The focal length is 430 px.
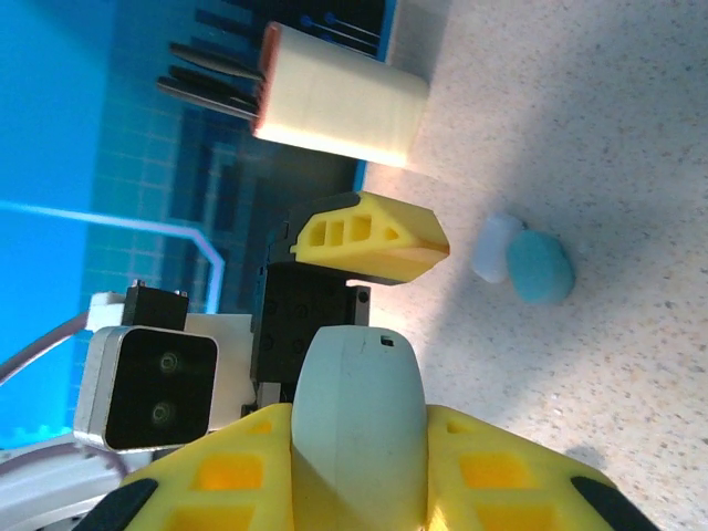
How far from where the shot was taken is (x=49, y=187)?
0.627 m

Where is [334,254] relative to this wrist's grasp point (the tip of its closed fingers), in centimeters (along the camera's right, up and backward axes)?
(-0.9, 4.0, -7.5)

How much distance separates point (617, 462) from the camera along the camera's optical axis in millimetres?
265

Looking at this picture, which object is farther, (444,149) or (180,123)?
(180,123)

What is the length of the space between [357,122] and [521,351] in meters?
0.344

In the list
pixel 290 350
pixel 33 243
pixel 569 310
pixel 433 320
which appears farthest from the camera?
pixel 33 243

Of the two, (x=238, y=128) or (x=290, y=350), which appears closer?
(x=290, y=350)

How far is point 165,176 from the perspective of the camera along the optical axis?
0.681 metres

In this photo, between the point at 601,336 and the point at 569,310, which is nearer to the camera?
the point at 601,336

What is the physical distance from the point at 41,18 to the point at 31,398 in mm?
555

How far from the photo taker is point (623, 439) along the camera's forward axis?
0.866 ft

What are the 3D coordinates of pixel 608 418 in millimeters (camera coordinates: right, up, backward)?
(162, -95, -275)

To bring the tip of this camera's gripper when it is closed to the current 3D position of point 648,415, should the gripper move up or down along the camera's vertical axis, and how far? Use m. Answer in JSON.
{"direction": "down", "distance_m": 0.051}

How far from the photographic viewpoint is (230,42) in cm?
69.1

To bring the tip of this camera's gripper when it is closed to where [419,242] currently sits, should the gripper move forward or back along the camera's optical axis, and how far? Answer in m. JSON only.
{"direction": "forward", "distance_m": 0.056}

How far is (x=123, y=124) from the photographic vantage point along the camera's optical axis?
65.1 centimetres

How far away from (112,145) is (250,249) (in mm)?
260

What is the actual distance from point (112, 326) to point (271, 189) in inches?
24.07

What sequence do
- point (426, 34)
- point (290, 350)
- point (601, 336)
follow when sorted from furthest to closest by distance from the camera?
point (426, 34) > point (601, 336) > point (290, 350)

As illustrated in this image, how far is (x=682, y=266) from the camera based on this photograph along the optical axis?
9.73 inches

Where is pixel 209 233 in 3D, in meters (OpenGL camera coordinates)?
(-0.242, 0.060, -0.718)

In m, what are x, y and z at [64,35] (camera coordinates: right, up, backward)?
(-0.414, 0.333, -0.610)

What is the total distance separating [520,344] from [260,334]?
0.244 metres

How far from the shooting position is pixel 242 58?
701 millimetres

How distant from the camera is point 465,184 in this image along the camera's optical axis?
18.01 inches

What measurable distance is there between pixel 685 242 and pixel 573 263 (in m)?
0.077

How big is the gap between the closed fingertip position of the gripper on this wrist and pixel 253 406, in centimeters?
11.7
